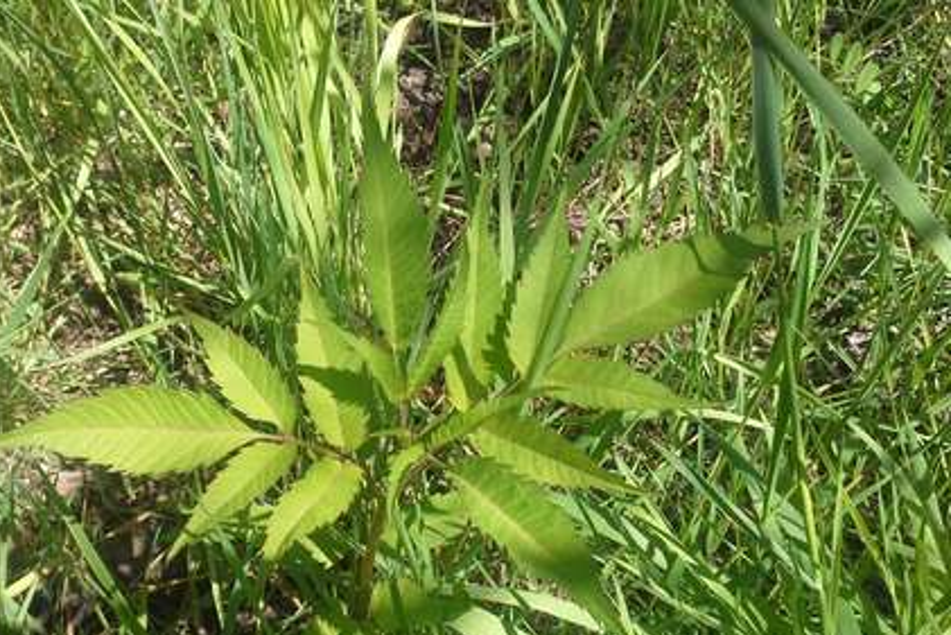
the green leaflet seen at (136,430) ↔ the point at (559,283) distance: 0.14 m
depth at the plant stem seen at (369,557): 0.59 m
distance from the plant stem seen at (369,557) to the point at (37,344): 0.27 m
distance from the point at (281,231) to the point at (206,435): 0.17 m
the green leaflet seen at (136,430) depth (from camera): 0.53 m
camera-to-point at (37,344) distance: 0.80 m
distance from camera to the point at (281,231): 0.69 m
